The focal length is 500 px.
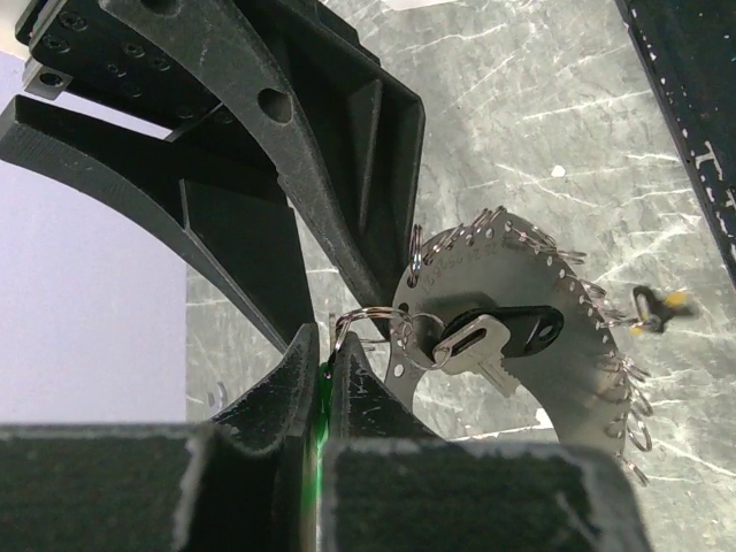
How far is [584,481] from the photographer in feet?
0.107

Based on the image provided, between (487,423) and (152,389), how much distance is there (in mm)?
552

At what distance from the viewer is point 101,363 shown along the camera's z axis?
0.698 metres

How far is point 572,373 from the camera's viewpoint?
17.2 cm

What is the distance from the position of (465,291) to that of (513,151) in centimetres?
27.3

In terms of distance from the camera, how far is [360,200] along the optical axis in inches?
5.98

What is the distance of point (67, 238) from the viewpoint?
0.723 m

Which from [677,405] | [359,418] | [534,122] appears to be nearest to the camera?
[359,418]

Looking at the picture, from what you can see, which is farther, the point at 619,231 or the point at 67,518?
the point at 619,231

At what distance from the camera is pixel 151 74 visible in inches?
5.56

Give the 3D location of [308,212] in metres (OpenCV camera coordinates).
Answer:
(-0.017, -0.018, 0.141)

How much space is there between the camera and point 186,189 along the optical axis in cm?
16.2

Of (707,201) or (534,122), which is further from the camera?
(534,122)

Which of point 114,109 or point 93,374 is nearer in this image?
point 114,109

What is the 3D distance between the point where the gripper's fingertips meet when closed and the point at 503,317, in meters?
0.054

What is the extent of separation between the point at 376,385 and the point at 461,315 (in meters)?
0.067

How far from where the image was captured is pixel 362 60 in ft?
0.484

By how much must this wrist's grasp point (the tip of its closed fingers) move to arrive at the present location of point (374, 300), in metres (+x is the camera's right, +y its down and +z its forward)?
(0.012, -0.011, 0.002)

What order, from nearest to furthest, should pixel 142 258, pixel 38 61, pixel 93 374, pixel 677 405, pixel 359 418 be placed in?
pixel 359 418, pixel 38 61, pixel 677 405, pixel 93 374, pixel 142 258

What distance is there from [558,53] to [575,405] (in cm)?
30.7

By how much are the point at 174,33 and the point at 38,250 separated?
719 millimetres

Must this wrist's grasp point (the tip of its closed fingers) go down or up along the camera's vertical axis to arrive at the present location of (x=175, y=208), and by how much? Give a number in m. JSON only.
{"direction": "up", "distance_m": 0.040}

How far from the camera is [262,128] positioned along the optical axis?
0.422ft

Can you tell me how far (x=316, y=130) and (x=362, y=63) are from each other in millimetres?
25

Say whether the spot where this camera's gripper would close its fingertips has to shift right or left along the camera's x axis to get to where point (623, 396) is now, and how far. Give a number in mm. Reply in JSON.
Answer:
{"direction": "right", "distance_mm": 98}

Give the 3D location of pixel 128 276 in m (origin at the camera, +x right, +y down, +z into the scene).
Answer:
(-0.377, 0.001, 0.768)

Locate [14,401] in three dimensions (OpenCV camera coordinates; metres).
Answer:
(-0.448, 0.160, 0.610)
